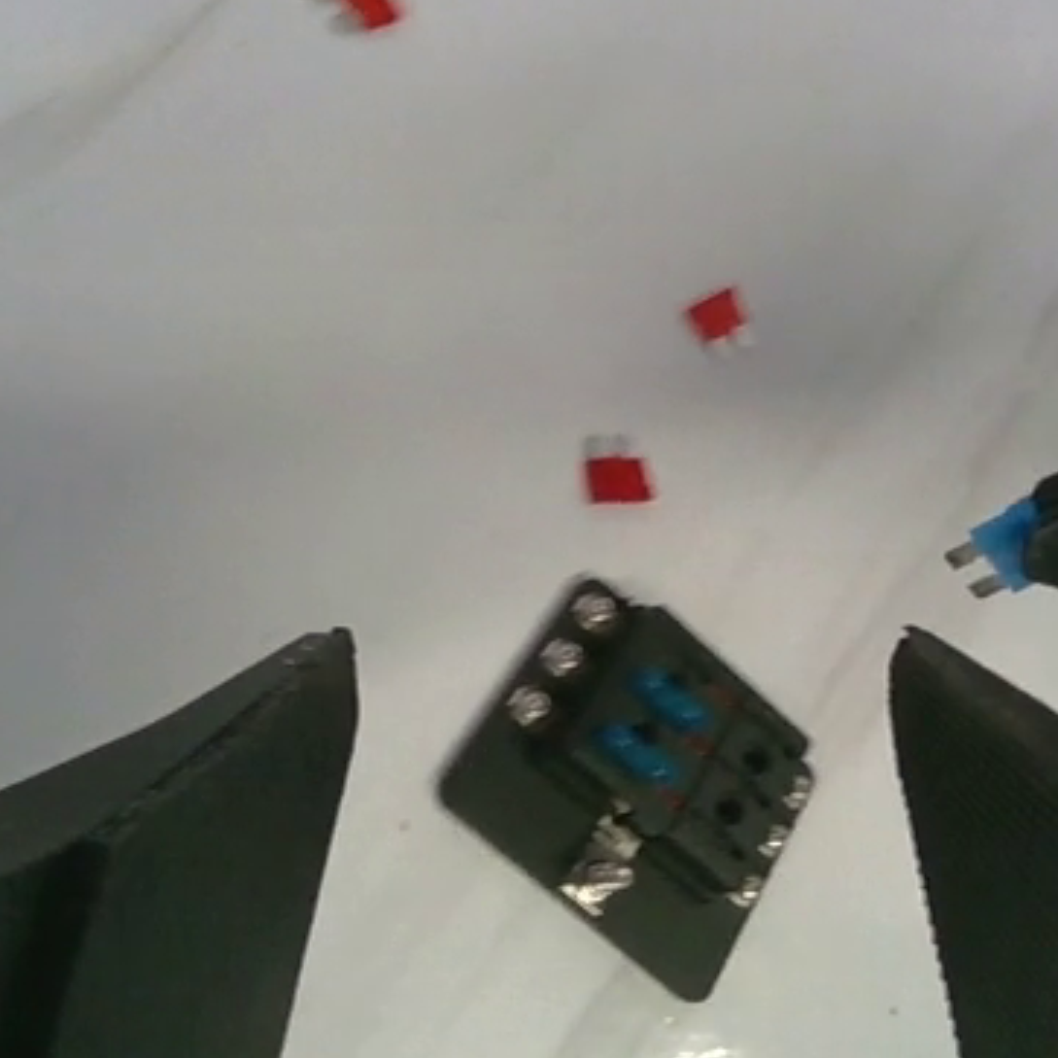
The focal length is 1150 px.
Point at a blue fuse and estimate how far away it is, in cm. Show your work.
Position in the image: (657, 686)
Endpoints: (635, 673), (700, 727)
Size in the image = sqrt((700 - 635)^2 + (727 - 673)^2) = 85 px
Actual size ≈ 2.0 cm
Depth = focal length * actual size / size in the image = 1150 * 2.0 / 85 = 27.1 cm
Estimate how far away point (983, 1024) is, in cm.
11.3
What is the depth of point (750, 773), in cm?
28.2
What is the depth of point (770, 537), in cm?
33.2
